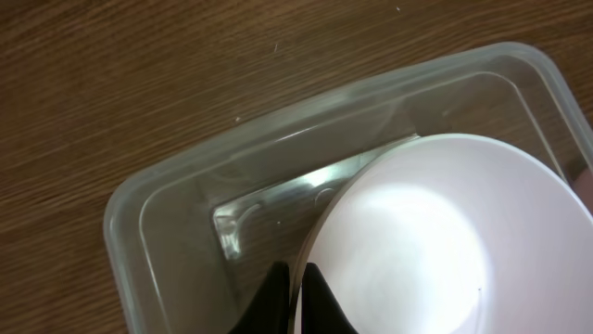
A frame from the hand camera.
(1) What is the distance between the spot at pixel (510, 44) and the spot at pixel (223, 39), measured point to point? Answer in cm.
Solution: 21.9 centimetres.
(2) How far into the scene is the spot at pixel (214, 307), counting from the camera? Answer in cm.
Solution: 20.0 centimetres.
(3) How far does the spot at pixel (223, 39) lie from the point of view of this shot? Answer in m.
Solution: 0.228 metres.
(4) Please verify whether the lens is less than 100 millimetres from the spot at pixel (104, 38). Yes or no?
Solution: No.
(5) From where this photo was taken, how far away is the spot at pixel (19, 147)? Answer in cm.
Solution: 21.5 centimetres.
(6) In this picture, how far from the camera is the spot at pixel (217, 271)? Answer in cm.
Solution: 20.3 centimetres.
